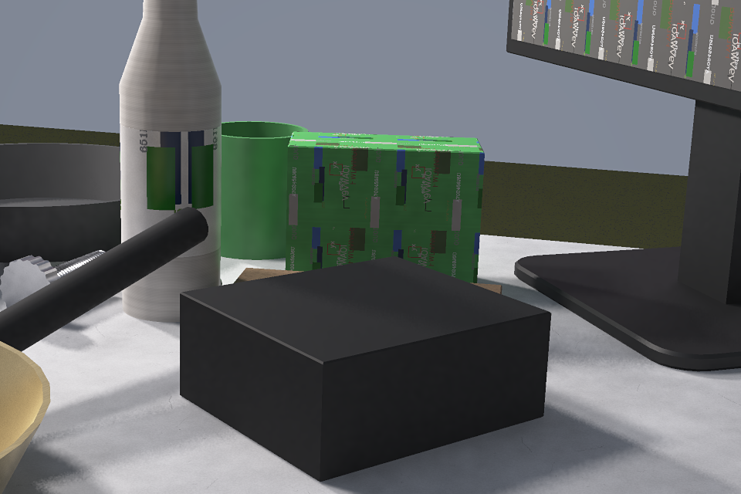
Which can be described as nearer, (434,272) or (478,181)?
(434,272)

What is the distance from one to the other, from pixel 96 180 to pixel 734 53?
0.536 m

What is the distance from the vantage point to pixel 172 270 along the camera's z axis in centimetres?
75.2

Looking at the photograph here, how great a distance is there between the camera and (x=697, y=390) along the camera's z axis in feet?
2.233

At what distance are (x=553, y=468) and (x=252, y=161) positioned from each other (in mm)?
384

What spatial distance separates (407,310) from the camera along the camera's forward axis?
614mm

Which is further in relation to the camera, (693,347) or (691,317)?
(691,317)

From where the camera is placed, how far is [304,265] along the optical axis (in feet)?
2.702

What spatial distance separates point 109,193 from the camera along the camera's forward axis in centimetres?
104.9

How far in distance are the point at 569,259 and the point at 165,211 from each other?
0.303m

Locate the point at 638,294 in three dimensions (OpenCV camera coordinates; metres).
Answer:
(0.173, 0.031, 0.818)

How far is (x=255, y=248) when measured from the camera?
2.955ft

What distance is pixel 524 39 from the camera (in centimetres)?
102.4

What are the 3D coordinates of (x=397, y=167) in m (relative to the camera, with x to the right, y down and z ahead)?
(0.017, -0.051, 0.807)

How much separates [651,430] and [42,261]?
362mm

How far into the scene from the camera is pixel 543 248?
37.92 inches

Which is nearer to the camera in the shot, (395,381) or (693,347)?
(395,381)
